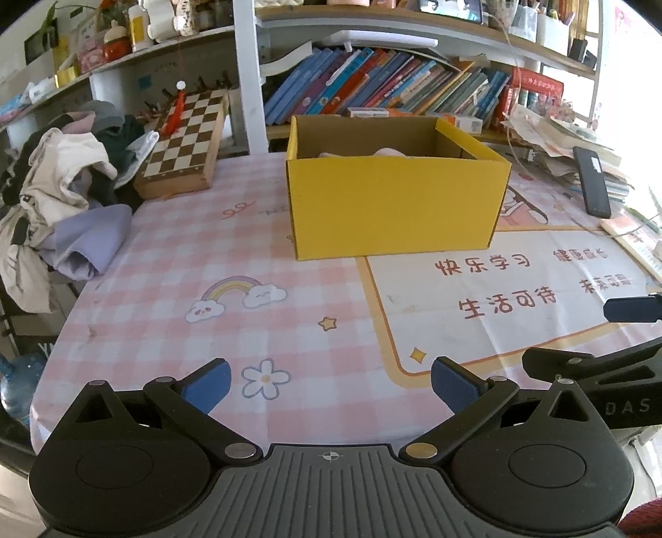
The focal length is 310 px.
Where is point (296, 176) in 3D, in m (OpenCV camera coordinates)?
(-0.033, -0.100, 0.270)

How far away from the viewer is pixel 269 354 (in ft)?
0.829

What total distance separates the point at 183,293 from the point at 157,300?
1.26 inches

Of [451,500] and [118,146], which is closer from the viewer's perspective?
[451,500]

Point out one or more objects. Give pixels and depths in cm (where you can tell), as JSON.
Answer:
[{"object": "black phone", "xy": [593, 182]}, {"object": "yellow cardboard box", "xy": [393, 207], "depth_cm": 30.1}, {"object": "pink checked tablecloth", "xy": [186, 265], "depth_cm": 34.4}, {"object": "chessboard", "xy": [186, 140], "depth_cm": 48.7}]

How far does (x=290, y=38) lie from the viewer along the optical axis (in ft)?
2.109

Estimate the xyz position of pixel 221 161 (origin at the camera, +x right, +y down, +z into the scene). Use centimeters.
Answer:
(-23.8, -26.8, 59.8)

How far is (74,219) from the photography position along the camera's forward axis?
0.333 m

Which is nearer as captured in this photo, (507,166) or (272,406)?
(272,406)

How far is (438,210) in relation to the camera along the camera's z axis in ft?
1.008

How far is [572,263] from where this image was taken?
1.102 feet

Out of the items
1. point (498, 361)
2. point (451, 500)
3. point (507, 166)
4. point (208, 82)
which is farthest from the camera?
point (208, 82)

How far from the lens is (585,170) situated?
1.490 ft

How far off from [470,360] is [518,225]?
0.278m

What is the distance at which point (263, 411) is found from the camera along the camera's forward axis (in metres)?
0.214

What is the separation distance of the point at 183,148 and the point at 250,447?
0.569 meters

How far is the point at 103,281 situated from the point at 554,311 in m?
0.548

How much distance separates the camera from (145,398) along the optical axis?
3.00 inches
